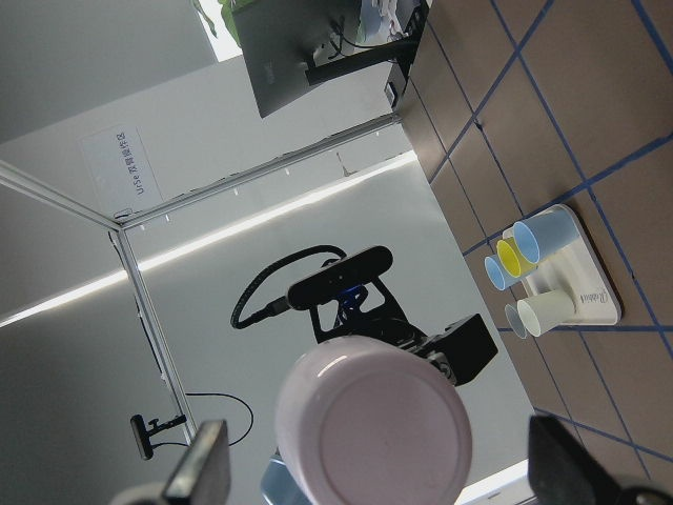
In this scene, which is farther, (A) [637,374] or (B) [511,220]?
(B) [511,220]

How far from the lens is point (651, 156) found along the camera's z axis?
60.3 cm

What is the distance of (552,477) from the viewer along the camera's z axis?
12.8 cm

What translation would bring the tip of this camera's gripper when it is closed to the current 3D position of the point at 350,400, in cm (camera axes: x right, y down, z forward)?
(-0.7, 0.6, 5.0)

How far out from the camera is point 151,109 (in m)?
2.760

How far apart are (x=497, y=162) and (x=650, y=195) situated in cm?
39.0

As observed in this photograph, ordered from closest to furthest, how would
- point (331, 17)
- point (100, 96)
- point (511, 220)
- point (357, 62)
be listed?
point (511, 220), point (331, 17), point (357, 62), point (100, 96)

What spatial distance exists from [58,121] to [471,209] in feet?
8.248

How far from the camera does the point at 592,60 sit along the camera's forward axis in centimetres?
63.4

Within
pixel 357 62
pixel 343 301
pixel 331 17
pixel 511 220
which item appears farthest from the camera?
pixel 357 62

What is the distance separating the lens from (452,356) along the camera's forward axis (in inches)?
10.24

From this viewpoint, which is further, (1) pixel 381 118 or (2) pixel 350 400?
(1) pixel 381 118

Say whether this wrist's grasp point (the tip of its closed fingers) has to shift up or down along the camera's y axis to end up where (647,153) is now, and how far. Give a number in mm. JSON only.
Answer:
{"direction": "up", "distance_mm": 182}

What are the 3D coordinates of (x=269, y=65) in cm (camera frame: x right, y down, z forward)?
(-17.1, -46.4, 121.4)

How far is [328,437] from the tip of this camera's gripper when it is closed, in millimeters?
54

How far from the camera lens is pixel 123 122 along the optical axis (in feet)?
9.008

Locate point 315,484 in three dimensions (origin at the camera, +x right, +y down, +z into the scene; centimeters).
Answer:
(-1.0, 9.8, 20.7)

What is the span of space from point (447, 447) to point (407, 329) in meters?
0.131

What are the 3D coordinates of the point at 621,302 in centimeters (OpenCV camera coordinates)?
(45.5, 8.0, 78.4)

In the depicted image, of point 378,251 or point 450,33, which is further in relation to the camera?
point 450,33

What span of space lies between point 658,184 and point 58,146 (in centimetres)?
292.2

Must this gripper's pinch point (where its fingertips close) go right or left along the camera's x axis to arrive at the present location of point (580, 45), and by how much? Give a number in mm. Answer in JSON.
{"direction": "right", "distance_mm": 307}

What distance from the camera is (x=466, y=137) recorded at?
43.11 inches

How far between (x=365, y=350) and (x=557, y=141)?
68.7 cm

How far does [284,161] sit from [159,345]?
26.24 inches

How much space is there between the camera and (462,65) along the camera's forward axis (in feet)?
3.226

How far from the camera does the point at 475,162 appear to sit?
3.621ft
